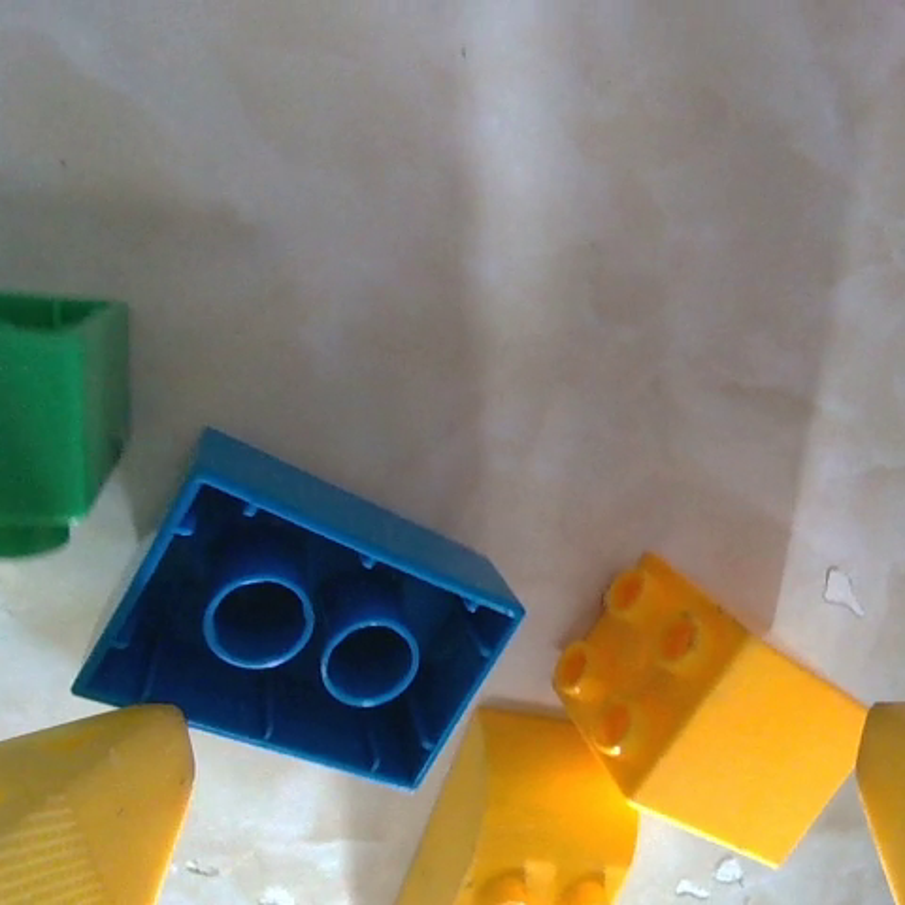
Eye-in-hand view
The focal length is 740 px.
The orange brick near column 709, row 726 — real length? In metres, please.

Around 0.048 metres long.

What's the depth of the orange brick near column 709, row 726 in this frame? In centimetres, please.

I'd estimate 11.0 centimetres.

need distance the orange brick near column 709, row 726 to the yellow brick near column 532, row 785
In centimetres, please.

roughly 3.5 centimetres

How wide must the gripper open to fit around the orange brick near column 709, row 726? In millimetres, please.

About 30 millimetres across.

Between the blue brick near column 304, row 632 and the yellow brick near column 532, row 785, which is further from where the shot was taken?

The yellow brick lies farther out.

